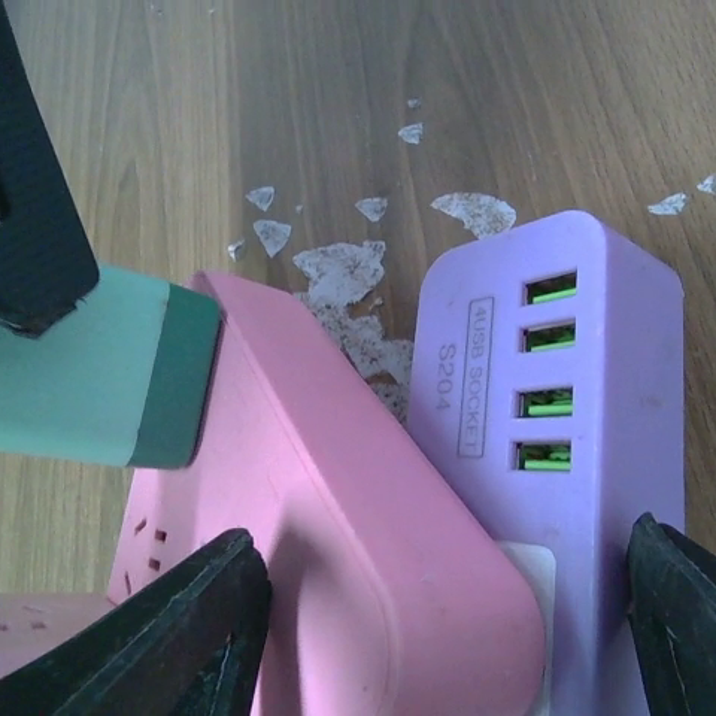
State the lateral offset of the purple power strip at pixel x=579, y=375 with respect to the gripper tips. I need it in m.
0.022 m right
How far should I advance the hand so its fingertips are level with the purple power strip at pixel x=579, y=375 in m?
0.017 m
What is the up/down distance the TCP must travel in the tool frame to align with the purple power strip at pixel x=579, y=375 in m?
0.026 m up
